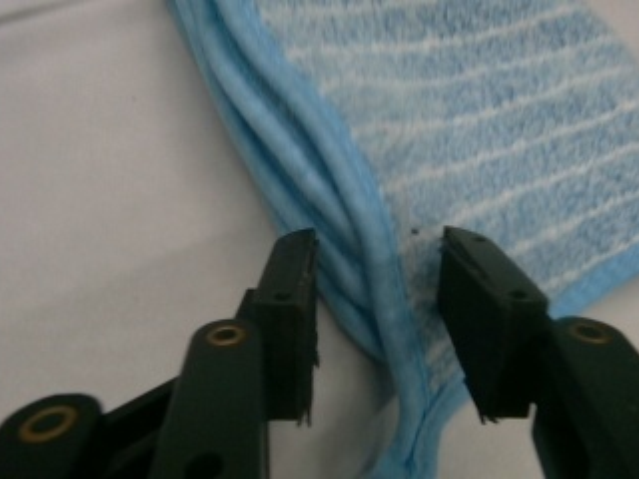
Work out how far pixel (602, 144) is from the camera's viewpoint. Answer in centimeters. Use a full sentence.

Pixel (602, 144) appears at a camera distance of 13.1 cm.

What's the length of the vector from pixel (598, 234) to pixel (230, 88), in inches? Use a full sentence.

Measured in 3D, the distance from pixel (598, 234) to pixel (230, 88) is 3.7 in.

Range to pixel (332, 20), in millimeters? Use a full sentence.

Along the camera's viewing axis, pixel (332, 20) is 128 mm out.

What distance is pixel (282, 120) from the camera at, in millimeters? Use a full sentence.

The distance from the camera to pixel (282, 120) is 96 mm.

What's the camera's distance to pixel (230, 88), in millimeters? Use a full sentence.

In this image, the depth of pixel (230, 88) is roughly 97 mm.

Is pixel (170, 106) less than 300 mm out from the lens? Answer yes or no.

yes

